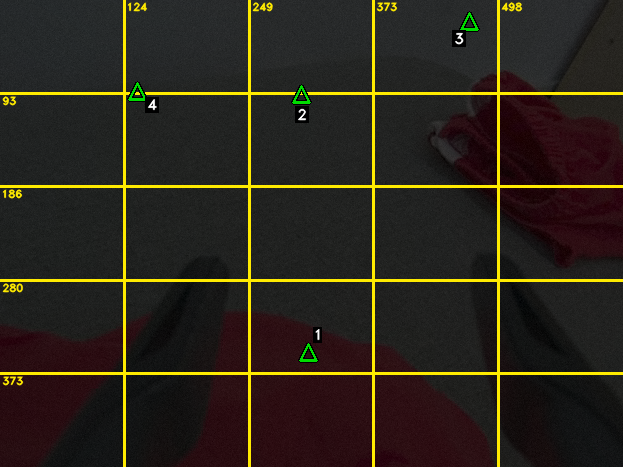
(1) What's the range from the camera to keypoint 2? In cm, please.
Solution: roughly 44.8 centimetres
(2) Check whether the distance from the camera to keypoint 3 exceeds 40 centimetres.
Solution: yes
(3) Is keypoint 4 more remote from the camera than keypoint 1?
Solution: yes
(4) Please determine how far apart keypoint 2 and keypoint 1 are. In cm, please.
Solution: roughly 28.7 centimetres
